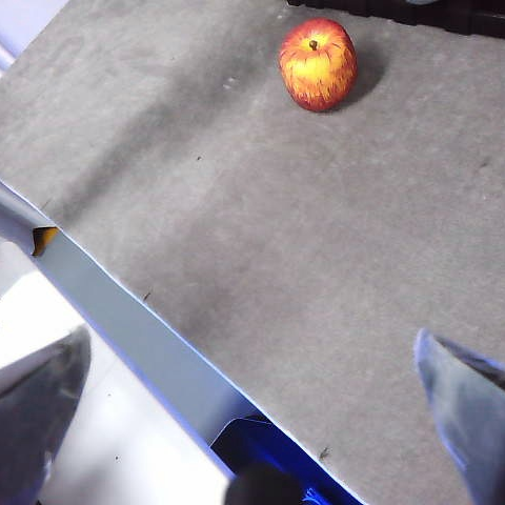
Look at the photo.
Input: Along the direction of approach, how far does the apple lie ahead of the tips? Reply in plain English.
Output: 32.5 centimeters along the approach axis.
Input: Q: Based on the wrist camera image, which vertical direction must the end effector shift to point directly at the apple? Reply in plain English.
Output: Move up in the image.
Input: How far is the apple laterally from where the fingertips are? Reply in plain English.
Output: 5.3 centimeters to the right, more or less.
